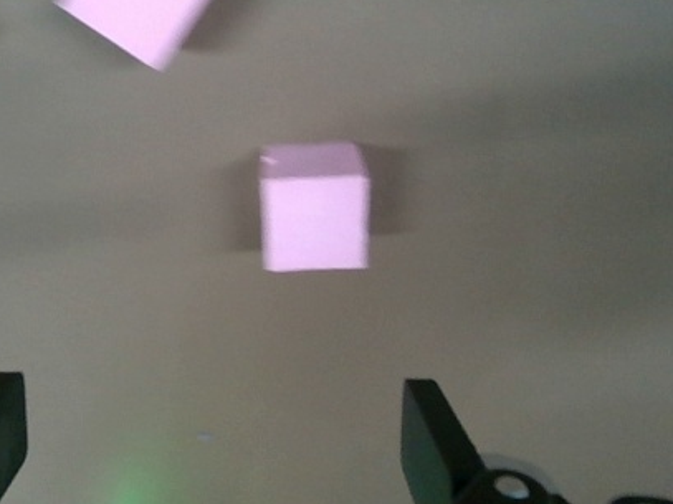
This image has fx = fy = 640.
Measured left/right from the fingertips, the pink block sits 1.8 inches right.
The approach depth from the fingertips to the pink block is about 8.5 inches.
